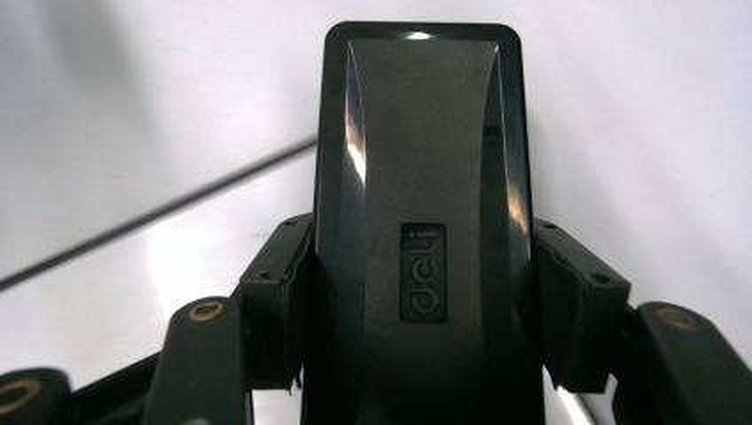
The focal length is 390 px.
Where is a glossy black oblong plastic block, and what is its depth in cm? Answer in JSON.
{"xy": [421, 356], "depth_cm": 7.2}
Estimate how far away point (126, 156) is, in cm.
12.1
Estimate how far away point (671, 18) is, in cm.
14.3
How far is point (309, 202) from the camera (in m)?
0.12
